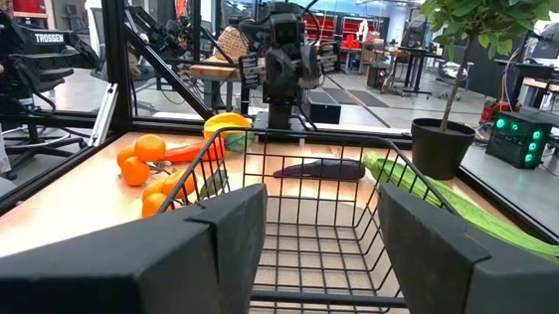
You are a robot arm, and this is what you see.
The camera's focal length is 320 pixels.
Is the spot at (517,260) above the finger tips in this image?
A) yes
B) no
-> B) no
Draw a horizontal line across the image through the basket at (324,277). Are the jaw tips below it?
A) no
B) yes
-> A) no
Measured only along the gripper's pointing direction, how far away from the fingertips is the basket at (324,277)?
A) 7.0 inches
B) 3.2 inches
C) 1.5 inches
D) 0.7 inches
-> A) 7.0 inches
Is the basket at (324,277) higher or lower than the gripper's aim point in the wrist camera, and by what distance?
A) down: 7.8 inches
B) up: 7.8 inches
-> A) down: 7.8 inches
